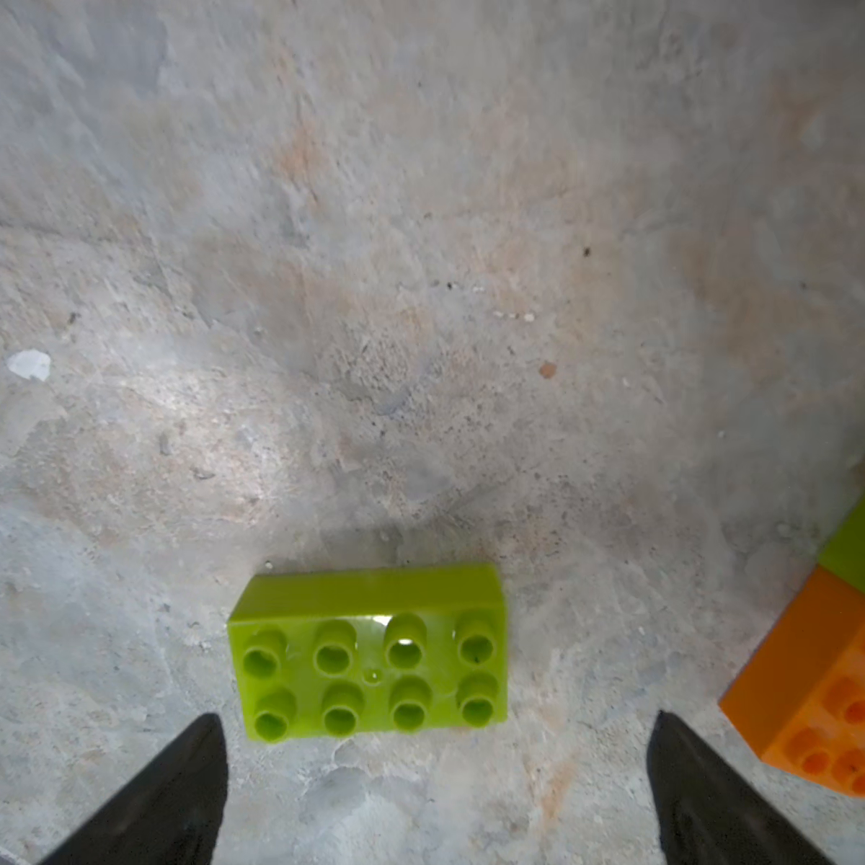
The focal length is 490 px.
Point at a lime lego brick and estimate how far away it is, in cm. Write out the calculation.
Location: (361, 650)
Opposite edges: (234, 660), (506, 646)
Span in pixels = √((506 − 234)² + (660 − 646)²) = 272 px
True span ≈ 6.1 cm
Depth = focal length × true span ÷ span in pixels = 490 × 6.1 ÷ 272 = 11.0 cm
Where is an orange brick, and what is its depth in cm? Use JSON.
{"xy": [847, 677], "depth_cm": 12.0}
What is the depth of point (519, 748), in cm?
14.8
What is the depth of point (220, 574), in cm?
12.7
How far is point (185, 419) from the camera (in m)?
0.116
